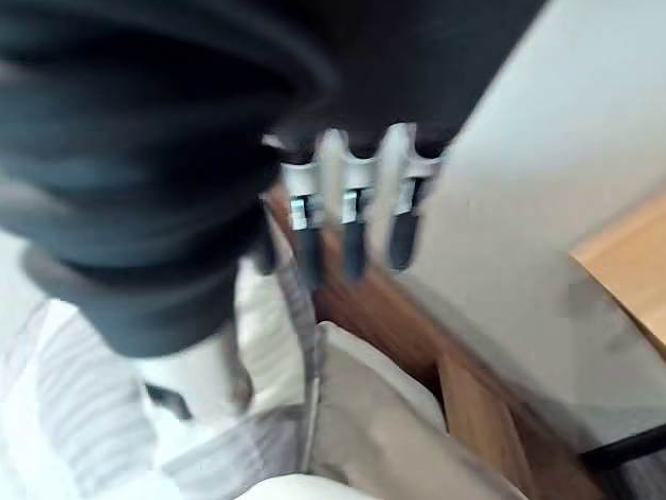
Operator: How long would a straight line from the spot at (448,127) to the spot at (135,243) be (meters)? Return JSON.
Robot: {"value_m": 0.090}
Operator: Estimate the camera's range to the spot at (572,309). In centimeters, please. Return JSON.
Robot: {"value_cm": 78.7}
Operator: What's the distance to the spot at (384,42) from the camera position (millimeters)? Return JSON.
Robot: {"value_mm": 66}
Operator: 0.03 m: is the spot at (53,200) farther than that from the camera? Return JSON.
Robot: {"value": true}
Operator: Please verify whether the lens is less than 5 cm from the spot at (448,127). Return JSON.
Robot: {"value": false}
